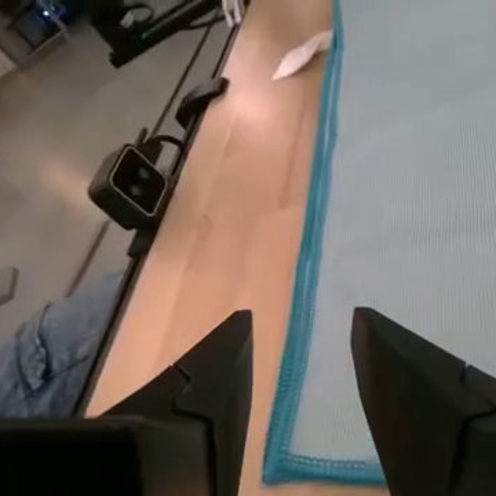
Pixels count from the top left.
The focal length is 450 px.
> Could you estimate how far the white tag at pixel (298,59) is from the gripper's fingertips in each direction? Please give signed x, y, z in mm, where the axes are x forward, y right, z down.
(269, 24, -180)
